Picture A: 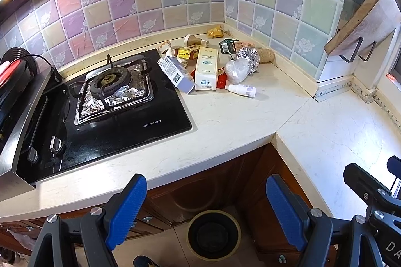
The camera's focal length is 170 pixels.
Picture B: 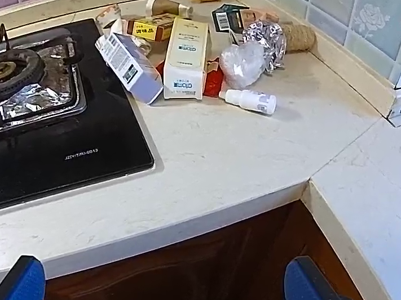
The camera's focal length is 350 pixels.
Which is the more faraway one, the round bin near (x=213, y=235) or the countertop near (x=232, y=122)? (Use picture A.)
the round bin
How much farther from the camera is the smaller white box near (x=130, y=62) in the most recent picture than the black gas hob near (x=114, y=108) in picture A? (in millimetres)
66 mm
